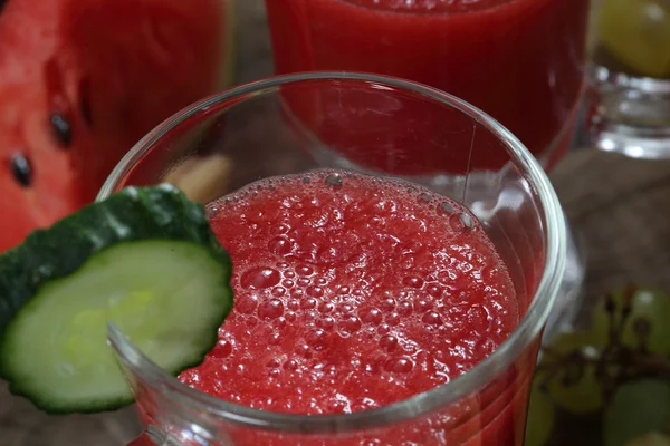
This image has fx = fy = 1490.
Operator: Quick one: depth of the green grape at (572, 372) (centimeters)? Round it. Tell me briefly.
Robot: Relative to the camera, the green grape at (572, 372) sits at a depth of 34cm.
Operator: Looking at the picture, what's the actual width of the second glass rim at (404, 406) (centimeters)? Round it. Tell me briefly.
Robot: The second glass rim at (404, 406) has a width of 7cm.
